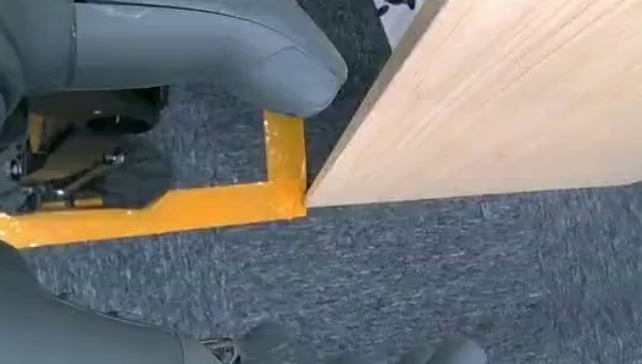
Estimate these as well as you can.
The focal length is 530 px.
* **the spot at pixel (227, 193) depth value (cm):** 78.7
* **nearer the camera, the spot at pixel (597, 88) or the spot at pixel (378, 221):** spot at pixel (597, 88)
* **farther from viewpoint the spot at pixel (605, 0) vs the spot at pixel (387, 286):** spot at pixel (387, 286)
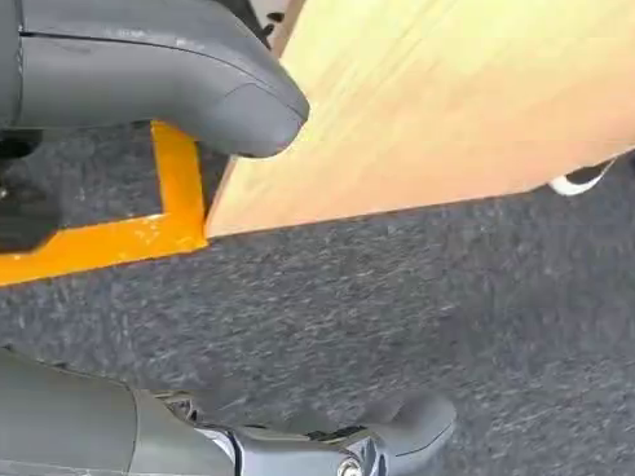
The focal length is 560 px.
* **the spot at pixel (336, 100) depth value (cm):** 40.8
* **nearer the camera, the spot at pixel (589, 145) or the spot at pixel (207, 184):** spot at pixel (589, 145)
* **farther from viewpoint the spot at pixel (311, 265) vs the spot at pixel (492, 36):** spot at pixel (311, 265)
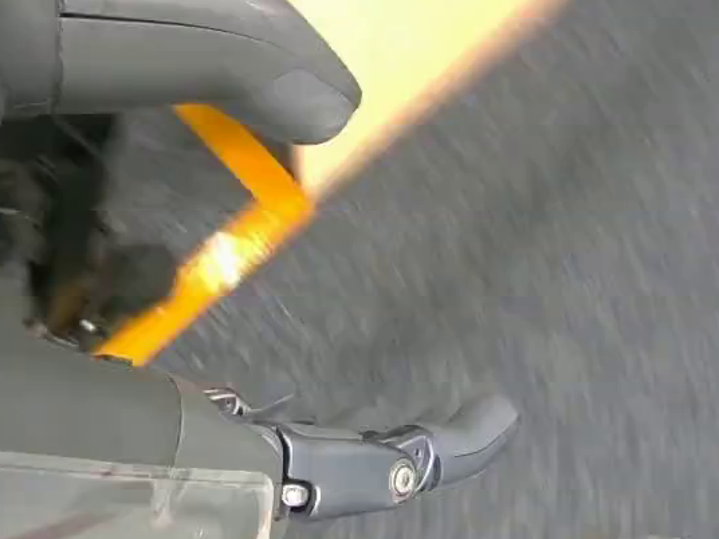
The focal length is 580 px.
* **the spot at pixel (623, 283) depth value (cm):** 80.4
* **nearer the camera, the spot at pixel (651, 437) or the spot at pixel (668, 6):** spot at pixel (651, 437)
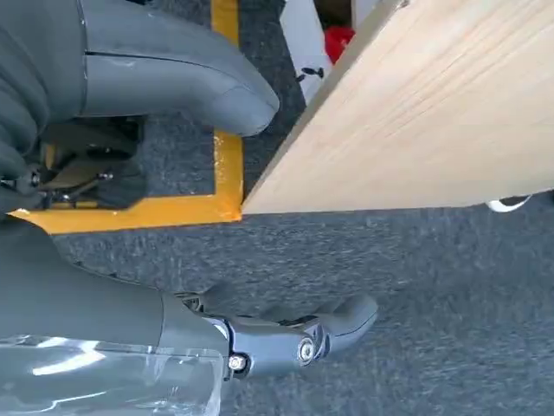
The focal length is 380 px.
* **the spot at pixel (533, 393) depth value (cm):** 86.6
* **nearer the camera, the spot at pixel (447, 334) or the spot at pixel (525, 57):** spot at pixel (525, 57)
